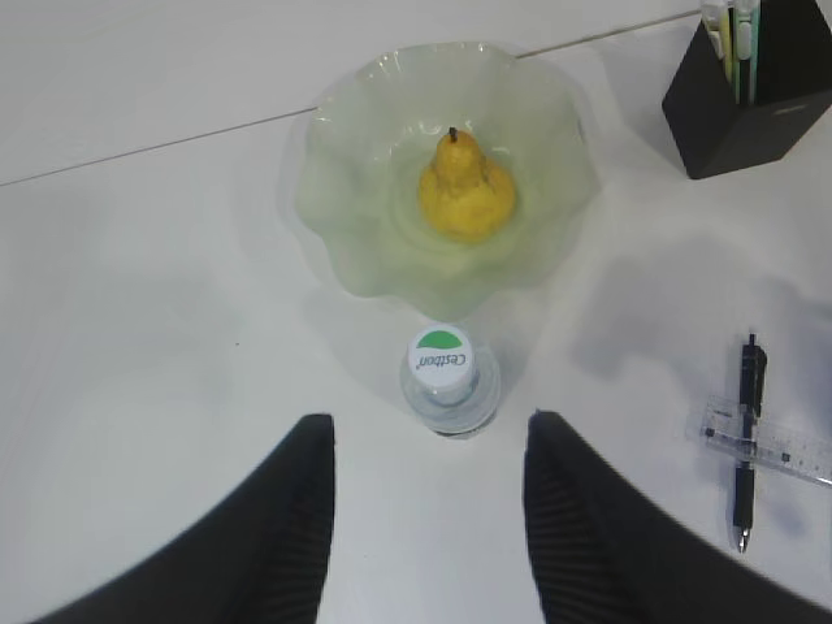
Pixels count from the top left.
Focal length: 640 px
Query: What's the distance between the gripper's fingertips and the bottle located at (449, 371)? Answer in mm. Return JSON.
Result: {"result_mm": 182}
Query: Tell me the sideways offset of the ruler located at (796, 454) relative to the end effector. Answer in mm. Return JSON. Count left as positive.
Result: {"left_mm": -255}
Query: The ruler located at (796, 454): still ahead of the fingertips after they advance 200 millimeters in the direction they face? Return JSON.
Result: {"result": true}
